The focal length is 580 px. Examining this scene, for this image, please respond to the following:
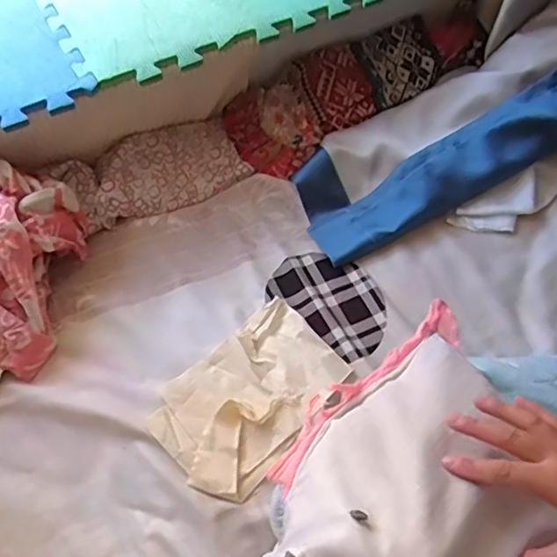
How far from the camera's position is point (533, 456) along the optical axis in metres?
0.424

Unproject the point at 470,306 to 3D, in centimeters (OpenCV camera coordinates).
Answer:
(28.3, 4.1, 85.9)

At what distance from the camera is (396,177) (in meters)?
0.952

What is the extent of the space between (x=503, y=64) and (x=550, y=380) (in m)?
0.670

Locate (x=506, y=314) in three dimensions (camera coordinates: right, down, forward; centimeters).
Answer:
(33.6, 5.2, 85.7)

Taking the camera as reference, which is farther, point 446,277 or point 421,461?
point 446,277

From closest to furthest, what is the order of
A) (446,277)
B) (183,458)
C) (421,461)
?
(421,461), (183,458), (446,277)

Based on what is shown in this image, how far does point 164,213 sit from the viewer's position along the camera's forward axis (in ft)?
3.135

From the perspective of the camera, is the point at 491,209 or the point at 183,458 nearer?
the point at 183,458

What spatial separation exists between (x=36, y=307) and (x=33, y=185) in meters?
0.179

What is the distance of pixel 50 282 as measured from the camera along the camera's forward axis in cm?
87.1

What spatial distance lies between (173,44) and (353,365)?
1.768 feet

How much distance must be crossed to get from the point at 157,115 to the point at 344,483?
0.707 metres

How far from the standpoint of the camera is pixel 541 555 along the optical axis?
0.402m

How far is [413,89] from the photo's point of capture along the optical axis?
3.517ft

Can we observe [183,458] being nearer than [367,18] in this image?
Yes

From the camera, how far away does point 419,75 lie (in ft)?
3.515

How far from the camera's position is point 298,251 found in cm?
91.8

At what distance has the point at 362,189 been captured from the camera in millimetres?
972

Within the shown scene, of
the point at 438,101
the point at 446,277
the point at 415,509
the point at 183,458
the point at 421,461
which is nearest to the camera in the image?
the point at 415,509

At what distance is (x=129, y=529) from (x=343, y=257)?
48.6 cm

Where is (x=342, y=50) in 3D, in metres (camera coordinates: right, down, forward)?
(0.114, -0.408, 1.040)

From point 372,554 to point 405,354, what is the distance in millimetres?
303
